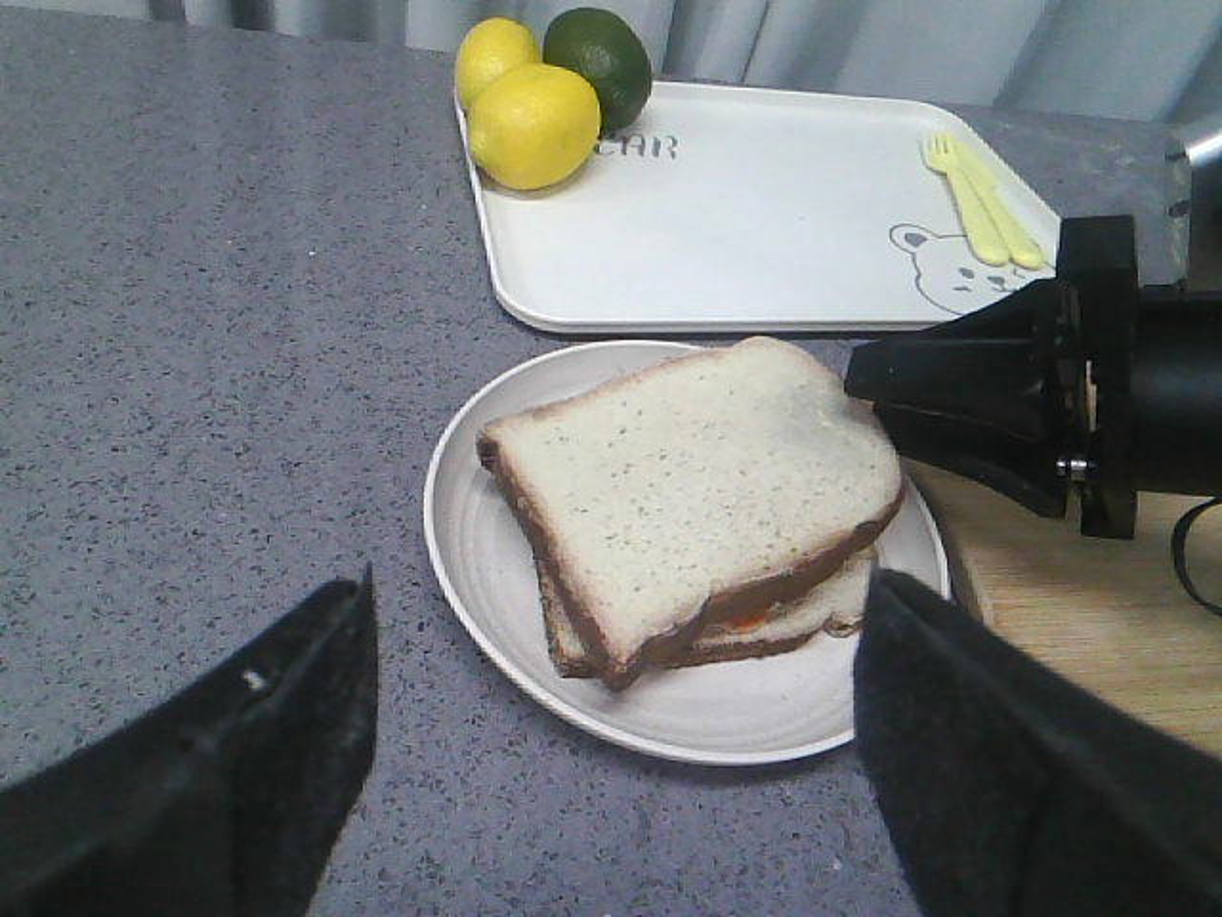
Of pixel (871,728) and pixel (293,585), pixel (871,728) is higher.
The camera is 27.7 cm above the work surface.
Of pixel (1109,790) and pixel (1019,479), pixel (1109,790) is higher.
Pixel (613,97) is 3.6 cm above the work surface.
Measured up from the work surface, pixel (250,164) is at 0.0 cm.
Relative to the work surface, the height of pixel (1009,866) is 20.3 cm.
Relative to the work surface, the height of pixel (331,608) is 19.6 cm.
